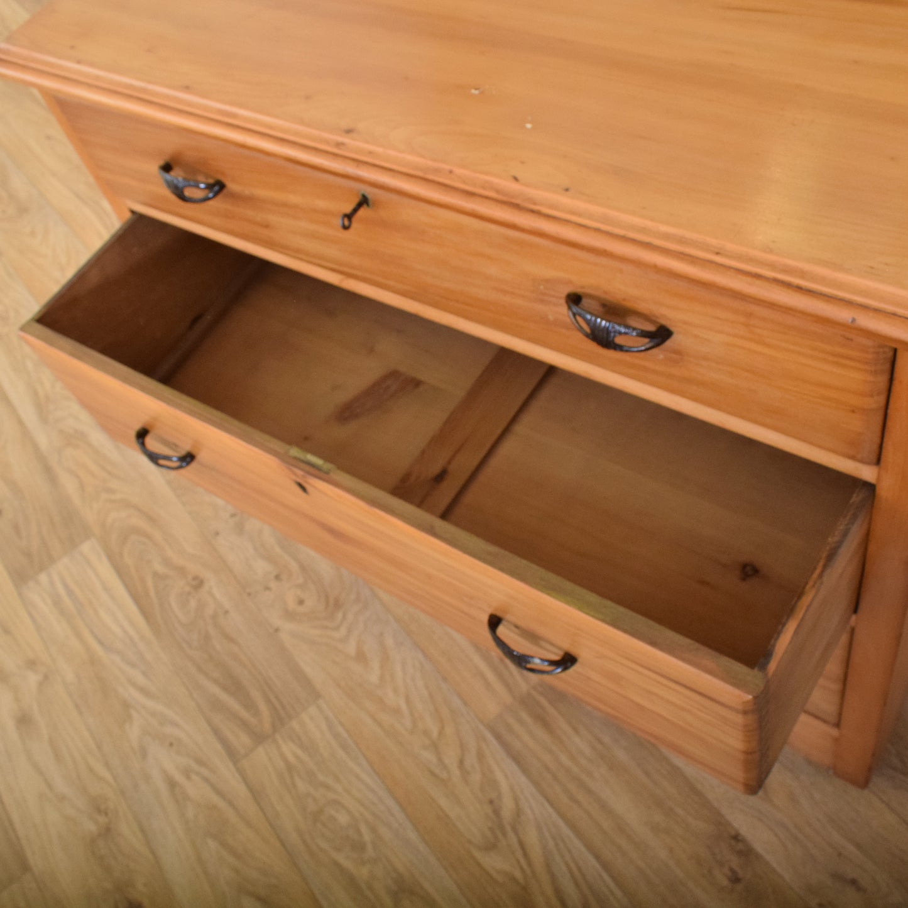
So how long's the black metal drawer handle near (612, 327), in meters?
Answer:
roughly 0.09m
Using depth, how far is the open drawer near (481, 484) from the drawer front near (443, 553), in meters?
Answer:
roughly 0.24m
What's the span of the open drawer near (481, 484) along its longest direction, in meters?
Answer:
roughly 0.94m
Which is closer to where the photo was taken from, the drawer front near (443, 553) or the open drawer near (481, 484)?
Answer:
the drawer front
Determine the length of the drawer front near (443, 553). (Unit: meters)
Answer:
roughly 0.84m
